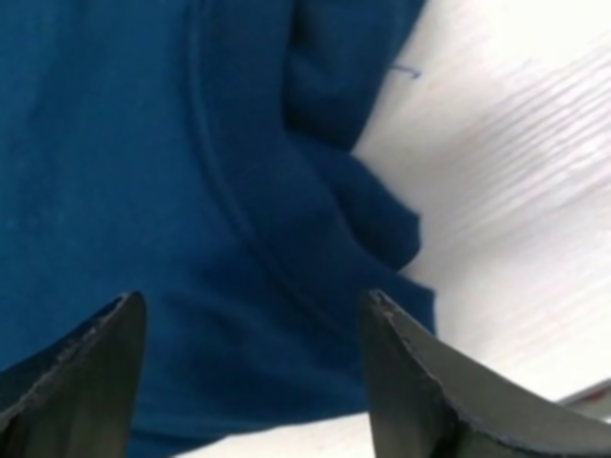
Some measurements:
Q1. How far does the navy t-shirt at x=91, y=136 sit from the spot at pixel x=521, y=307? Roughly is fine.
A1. 15 centimetres.

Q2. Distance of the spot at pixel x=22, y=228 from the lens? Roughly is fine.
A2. 19 centimetres.

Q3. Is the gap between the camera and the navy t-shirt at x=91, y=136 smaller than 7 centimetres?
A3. No.

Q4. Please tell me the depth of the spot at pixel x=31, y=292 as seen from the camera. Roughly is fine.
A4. 19 centimetres.

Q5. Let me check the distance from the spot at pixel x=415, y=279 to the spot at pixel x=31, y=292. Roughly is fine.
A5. 13 centimetres.

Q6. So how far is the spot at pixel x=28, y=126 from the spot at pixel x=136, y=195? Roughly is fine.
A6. 4 centimetres.

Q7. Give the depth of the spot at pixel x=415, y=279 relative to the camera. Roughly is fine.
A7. 22 centimetres.

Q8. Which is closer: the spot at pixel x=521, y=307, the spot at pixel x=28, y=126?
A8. The spot at pixel x=28, y=126.

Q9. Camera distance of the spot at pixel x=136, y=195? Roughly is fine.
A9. 17 centimetres.

